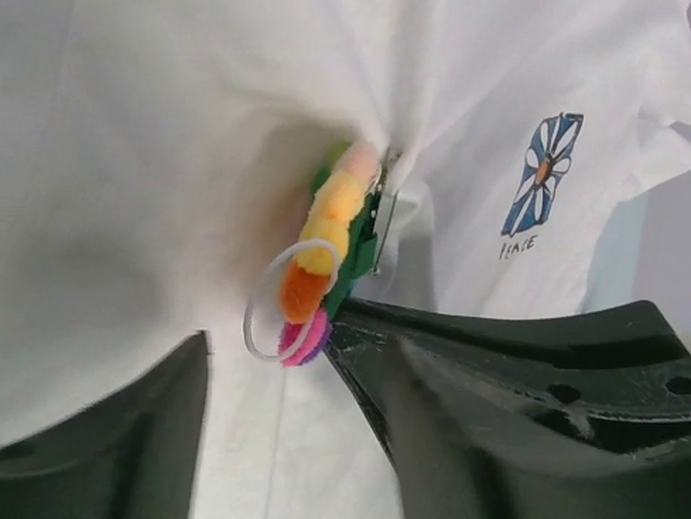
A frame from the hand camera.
[INFO] the cloth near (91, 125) left or right of hand: left
[INFO] approach-axis distance from the fingertips to the cloth (cm): 1.8
